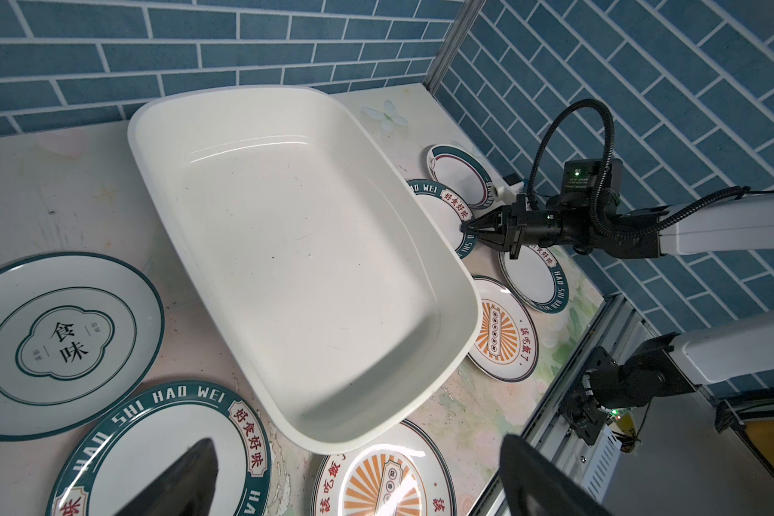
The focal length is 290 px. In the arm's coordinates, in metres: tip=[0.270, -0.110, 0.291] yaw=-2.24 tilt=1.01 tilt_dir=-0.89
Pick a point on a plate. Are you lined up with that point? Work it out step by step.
Plate: pixel (59, 323)
Going straight down, the gripper lands at: (272, 455)
Error right in the image ≈ -0.236 m
Error up in the image ≈ 0.116 m
Image right, in the arm's axes = (cos(yaw), sin(yaw)) = (cos(-2.24), sin(-2.24)) = (-0.620, -0.784)
Image up, in the arm's axes = (-sin(yaw), cos(yaw)) = (0.784, -0.620)
Move = error right × image right + error up × image up = -0.236 × (-0.620, -0.784) + 0.116 × (0.784, -0.620) = (0.237, 0.113) m
New position = tip + move = (0.270, -0.110) + (0.237, 0.113) = (0.507, 0.003) m
Distance to move = √(0.237² + 0.113²) = 0.263 m
Lined up (within 0.02 m)? 0.263 ≥ 0.02, so no
